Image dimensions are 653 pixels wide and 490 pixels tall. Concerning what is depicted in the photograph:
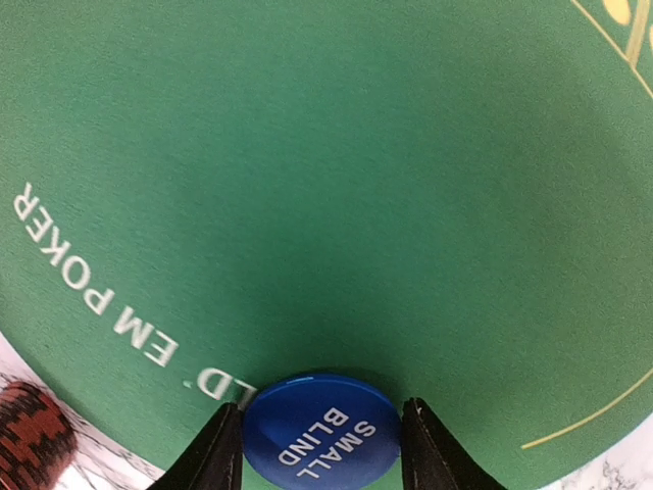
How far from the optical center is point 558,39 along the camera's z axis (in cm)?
8.2

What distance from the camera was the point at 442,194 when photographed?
8.8 centimetres

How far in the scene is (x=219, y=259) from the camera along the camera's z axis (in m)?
0.09

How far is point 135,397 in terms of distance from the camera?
94 mm

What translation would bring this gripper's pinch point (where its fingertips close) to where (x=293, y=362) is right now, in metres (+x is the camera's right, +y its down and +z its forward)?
(-0.008, -0.018, 0.000)

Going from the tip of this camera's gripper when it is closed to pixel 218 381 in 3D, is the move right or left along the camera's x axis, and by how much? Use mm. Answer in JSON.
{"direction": "left", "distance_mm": 30}

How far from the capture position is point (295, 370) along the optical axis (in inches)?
3.72

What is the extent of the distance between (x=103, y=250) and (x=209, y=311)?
3.5 cm

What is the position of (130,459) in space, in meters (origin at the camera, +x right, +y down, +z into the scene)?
(-0.071, 0.082, 0.101)

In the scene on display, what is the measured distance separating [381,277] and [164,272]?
5.8 cm

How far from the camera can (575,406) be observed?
0.10m

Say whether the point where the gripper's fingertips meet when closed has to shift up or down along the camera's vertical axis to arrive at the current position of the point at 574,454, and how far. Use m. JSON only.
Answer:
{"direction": "down", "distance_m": 0.045}

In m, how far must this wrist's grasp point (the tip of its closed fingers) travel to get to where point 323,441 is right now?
0.007

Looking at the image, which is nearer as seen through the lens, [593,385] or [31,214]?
[31,214]

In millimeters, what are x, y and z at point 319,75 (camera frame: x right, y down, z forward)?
(0, -42, 82)

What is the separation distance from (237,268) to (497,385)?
0.296 feet

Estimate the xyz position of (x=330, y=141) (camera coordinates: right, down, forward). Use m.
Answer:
(0.003, -0.025, 0.085)

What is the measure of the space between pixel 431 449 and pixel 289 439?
40 mm

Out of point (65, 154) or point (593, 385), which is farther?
point (593, 385)

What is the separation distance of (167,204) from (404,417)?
0.275 ft

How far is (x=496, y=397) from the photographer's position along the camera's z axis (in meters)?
0.10

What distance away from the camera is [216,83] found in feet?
0.27

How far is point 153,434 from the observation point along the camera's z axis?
9.6 cm

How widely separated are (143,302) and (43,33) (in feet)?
0.30
